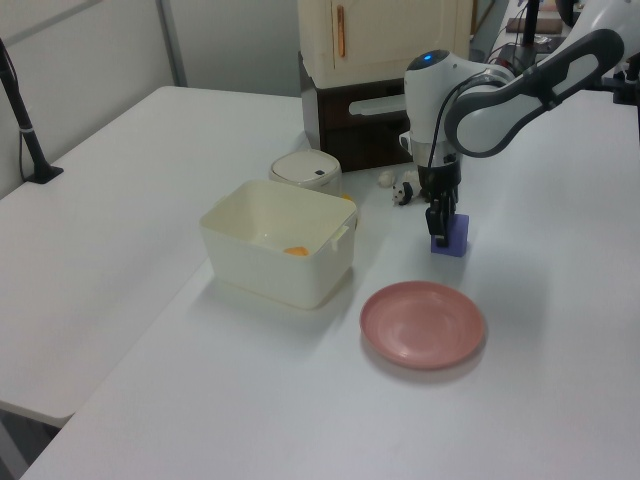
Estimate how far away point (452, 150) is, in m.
1.024
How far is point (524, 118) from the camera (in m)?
0.870
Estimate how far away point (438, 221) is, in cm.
107.6
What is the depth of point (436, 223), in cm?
108.1
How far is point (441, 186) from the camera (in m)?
1.065
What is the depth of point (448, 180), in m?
1.060
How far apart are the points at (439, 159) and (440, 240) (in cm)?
17.2
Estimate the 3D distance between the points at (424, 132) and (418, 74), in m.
0.099
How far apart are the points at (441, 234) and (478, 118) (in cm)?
27.6
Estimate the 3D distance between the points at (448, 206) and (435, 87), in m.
0.234
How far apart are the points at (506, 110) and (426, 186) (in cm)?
24.5
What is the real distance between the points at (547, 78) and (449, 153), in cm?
22.5
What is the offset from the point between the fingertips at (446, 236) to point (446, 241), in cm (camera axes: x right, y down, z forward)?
-0.8, 1.0, -3.7
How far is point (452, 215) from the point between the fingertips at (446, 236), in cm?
4.2
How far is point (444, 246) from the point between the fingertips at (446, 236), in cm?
4.2
